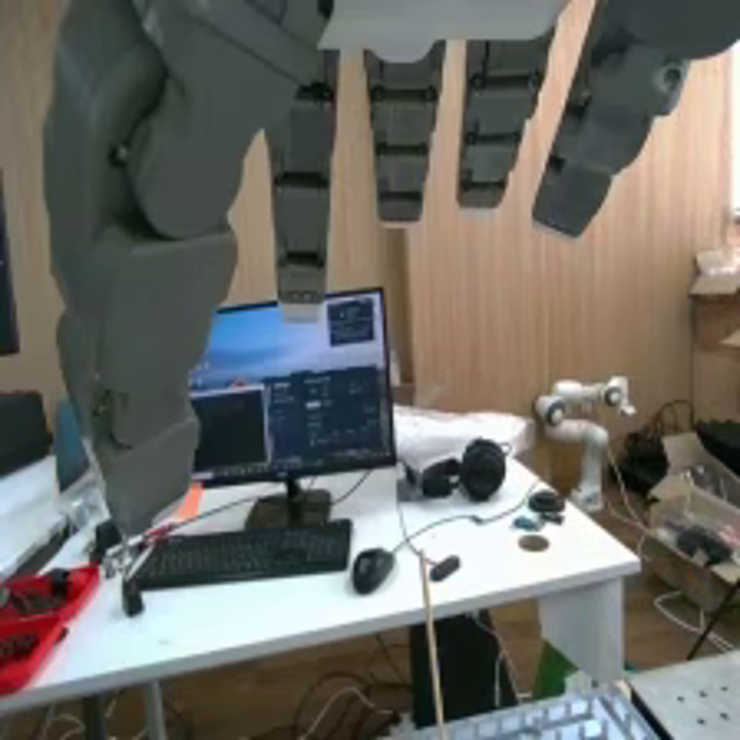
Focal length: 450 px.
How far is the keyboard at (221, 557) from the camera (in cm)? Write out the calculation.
Real size ≈ 43.2 cm
Edge pixels: (142, 566), (349, 544)
Apparent size = √((349 − 142)² + (566 − 544)²) = 208 px
Distance = focal length × real size / apparent size = 450 × 43.2 / 208 = 93.5 cm
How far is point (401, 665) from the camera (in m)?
1.77
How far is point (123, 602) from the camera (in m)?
0.83
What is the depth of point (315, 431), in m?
1.08
